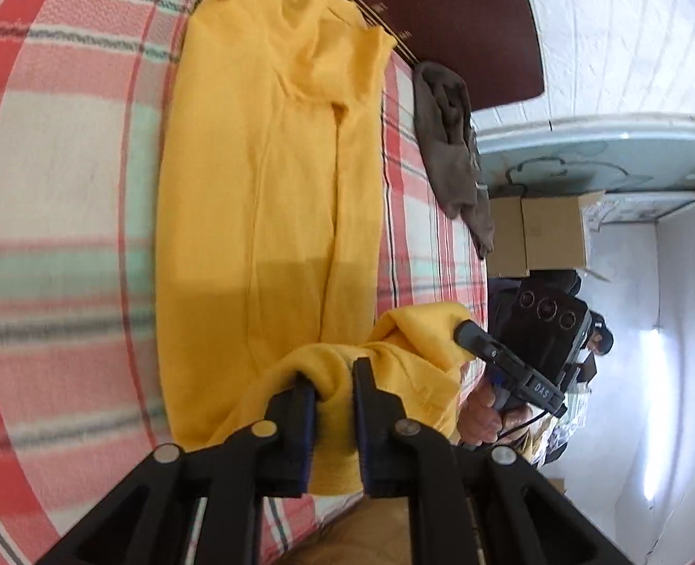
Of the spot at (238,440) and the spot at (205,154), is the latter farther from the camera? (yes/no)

yes

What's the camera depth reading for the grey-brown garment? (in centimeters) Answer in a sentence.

The grey-brown garment sits about 46.1 cm away.

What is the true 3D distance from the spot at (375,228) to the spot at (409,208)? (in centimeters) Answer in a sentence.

It's about 10.8 cm.

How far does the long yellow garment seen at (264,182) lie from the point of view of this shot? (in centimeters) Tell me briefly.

Approximately 18.4 cm.

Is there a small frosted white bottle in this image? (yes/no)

no

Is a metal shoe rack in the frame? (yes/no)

no

